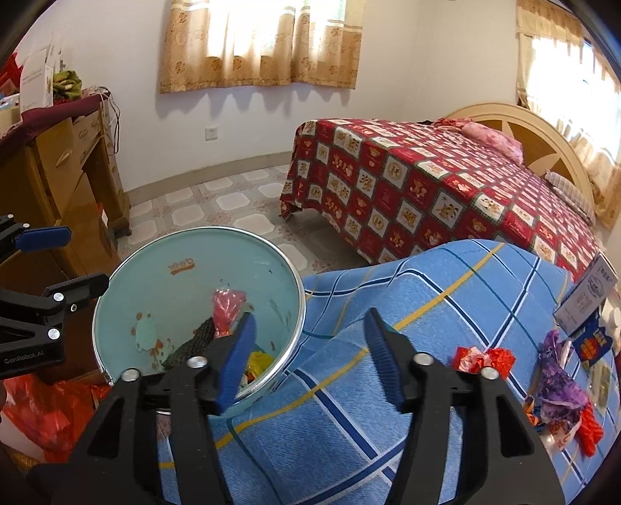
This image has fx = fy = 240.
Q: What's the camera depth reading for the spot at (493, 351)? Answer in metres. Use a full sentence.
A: The spot at (493, 351) lies at roughly 0.147 m from the camera.
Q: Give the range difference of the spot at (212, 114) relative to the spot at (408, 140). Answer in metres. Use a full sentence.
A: The depth gap between the spot at (408, 140) and the farther spot at (212, 114) is 0.521 m.
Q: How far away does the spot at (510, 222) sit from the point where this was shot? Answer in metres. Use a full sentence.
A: The range from the camera to the spot at (510, 222) is 0.434 m.
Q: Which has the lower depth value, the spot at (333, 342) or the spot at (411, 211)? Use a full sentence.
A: Out of the spot at (333, 342) and the spot at (411, 211), closest to the camera is the spot at (333, 342).
